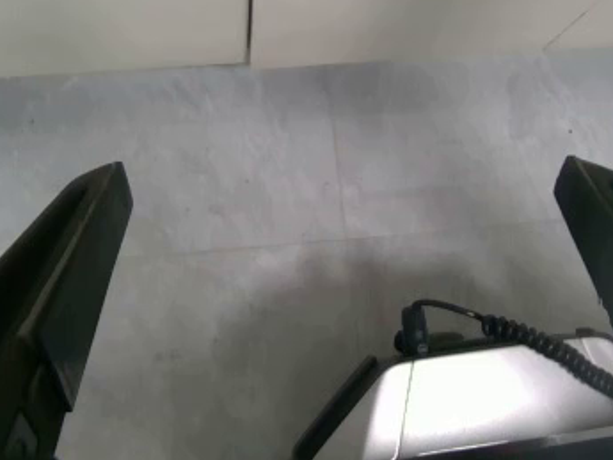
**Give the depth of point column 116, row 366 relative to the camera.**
29.1 inches

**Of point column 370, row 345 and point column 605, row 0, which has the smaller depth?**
point column 605, row 0

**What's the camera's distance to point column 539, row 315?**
32.1 inches

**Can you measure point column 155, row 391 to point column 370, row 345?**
11.1 inches

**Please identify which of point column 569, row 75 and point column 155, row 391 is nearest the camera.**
point column 155, row 391

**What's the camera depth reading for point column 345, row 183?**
31.8 inches

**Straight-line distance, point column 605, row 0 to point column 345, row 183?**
15.0 inches

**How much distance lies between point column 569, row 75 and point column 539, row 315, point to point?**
14.5 inches

